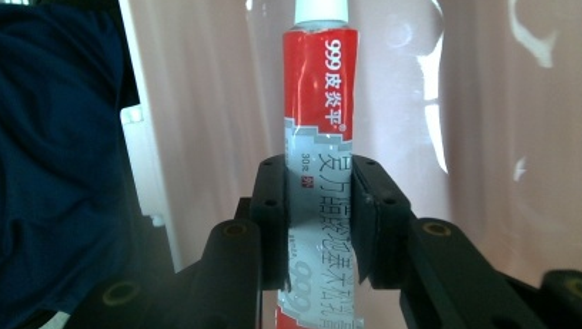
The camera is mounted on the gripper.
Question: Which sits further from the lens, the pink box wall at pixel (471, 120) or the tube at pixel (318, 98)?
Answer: the pink box wall

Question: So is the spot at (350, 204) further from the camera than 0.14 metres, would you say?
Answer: no

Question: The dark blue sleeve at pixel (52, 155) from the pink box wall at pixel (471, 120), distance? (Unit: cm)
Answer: 33.7 centimetres

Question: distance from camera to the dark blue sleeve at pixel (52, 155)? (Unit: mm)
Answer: 271 millimetres

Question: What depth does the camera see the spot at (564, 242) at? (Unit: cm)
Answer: 20.5 centimetres

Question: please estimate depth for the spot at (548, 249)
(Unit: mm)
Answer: 208 millimetres

